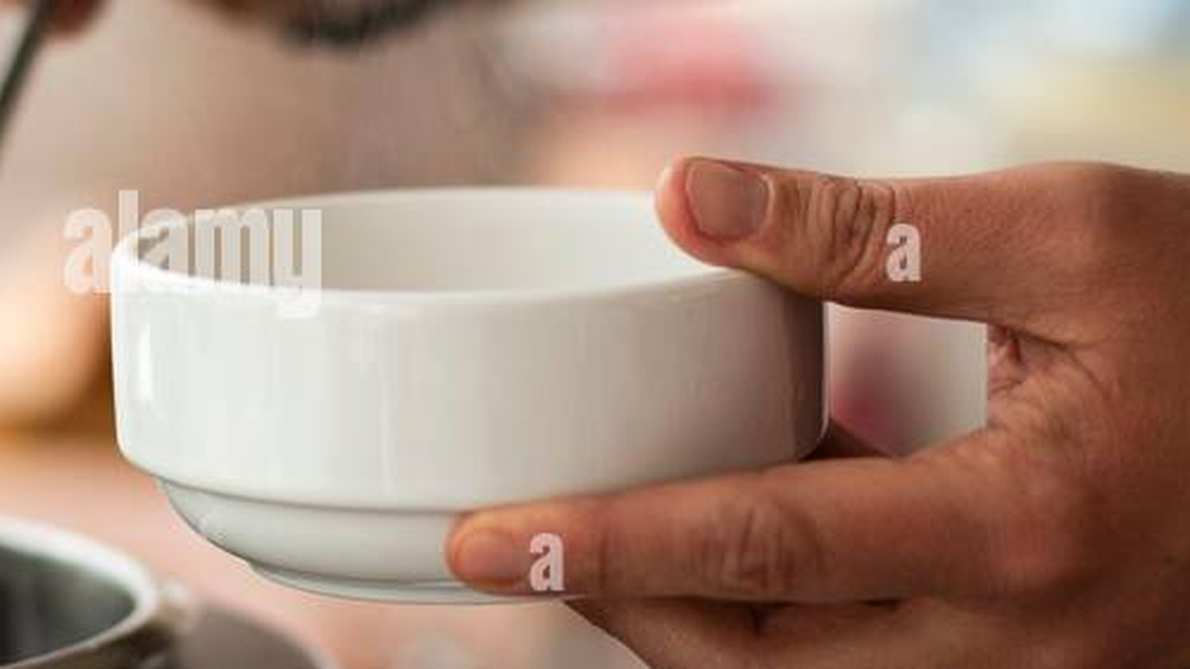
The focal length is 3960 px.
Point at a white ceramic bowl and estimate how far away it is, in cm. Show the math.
Pixel: (439, 370)
Edges: (117, 382), (822, 351)
Span in the image = √((822 − 117)² + (382 − 351)²) = 706 px
Physical span ≈ 11.5 cm
Distance from the camera = focal length × physical span ÷ span in the image = 3960 × 11.5 ÷ 706 = 64.5 cm
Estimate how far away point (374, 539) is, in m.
0.650
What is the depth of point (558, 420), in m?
0.639
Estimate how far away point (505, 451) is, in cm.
63.9
